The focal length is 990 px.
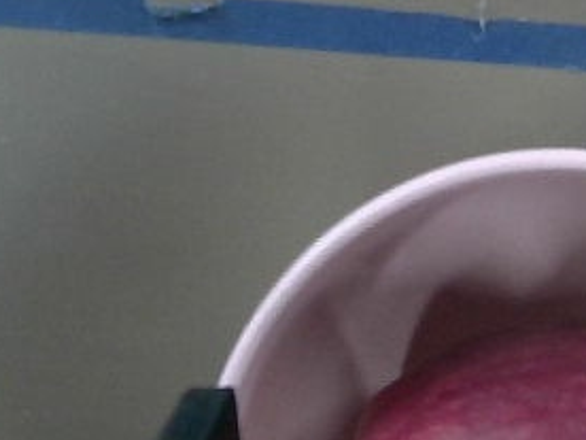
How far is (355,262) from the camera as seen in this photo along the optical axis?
0.576 feet

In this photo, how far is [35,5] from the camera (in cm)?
21.6

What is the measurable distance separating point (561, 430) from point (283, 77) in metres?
0.097

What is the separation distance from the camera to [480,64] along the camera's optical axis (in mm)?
211

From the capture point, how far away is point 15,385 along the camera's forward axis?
0.225 metres

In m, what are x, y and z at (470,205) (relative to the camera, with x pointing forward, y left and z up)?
(0.177, -0.032, 0.003)

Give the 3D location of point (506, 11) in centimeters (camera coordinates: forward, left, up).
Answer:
(20.9, -4.6, 4.5)

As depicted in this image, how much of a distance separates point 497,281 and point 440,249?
0.047 feet

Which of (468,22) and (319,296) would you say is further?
(468,22)

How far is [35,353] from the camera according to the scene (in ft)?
0.734

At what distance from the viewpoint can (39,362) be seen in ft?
0.734

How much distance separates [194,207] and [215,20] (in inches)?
1.57

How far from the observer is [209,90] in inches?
8.48

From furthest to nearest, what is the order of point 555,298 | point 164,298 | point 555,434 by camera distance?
1. point 164,298
2. point 555,298
3. point 555,434

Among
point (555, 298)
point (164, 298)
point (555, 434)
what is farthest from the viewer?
point (164, 298)

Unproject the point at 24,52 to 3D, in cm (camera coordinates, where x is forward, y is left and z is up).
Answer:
(21.7, 5.5, 3.5)

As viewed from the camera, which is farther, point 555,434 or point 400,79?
point 400,79

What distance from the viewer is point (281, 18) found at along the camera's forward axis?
21.3 centimetres

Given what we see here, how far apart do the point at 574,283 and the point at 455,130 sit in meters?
0.044

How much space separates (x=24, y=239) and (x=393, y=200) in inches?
3.69

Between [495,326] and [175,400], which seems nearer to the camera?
[495,326]

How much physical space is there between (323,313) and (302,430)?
0.024 meters

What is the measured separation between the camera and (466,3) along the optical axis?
0.688 feet
